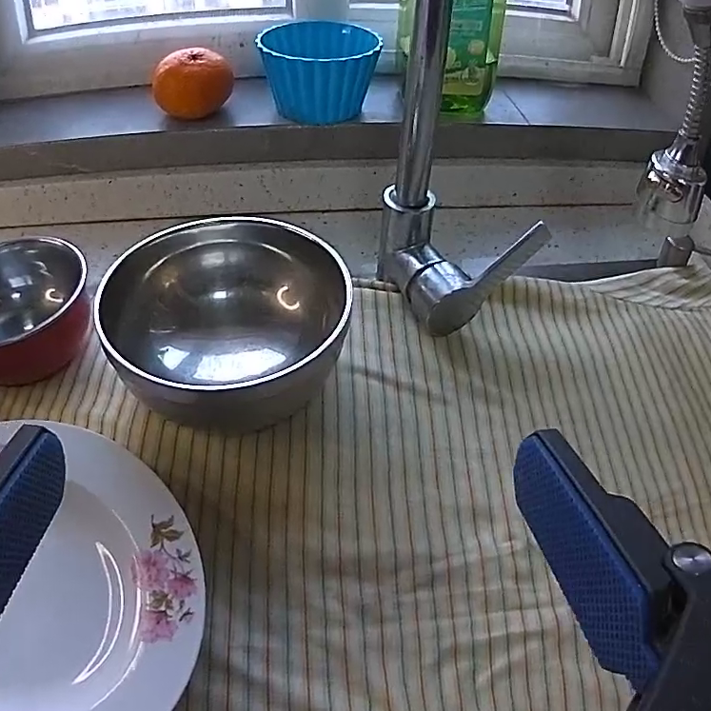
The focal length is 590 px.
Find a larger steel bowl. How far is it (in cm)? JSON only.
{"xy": [223, 321], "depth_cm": 36.1}
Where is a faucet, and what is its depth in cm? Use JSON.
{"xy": [439, 290], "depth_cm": 36.3}
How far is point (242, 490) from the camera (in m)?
0.30
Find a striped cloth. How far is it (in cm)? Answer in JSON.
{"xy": [397, 678], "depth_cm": 22.4}
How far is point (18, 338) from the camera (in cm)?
31.5
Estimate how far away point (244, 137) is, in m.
0.52
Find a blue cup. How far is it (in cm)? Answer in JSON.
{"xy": [318, 63], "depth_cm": 45.6}
